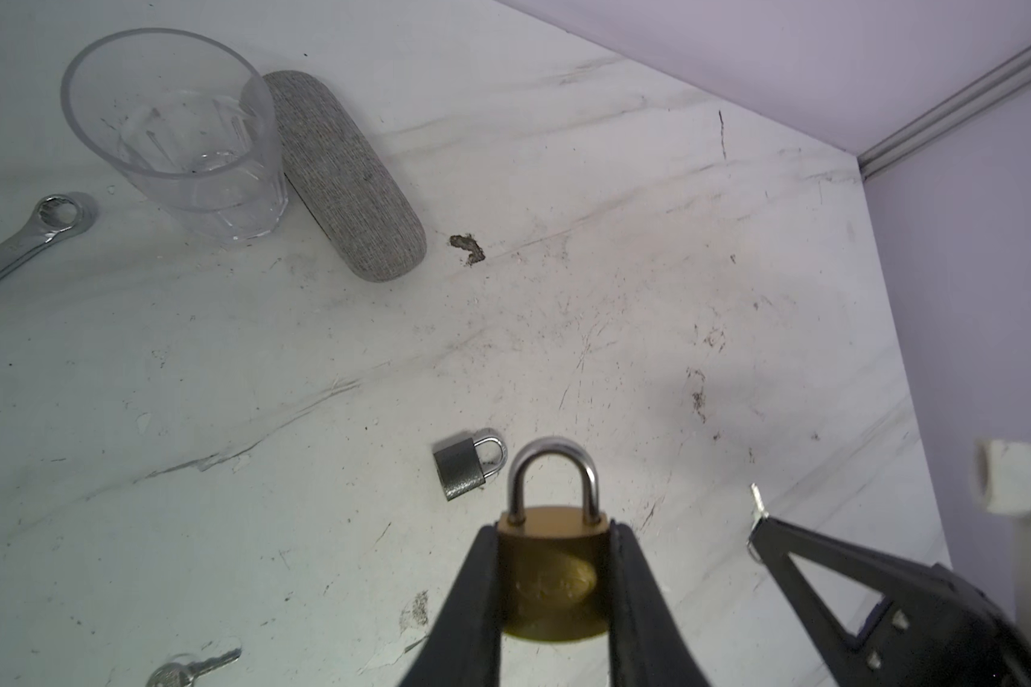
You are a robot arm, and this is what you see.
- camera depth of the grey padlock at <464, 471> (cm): 28
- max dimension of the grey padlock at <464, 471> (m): 0.05
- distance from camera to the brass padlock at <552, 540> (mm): 80
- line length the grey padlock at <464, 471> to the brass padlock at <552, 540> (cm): 22
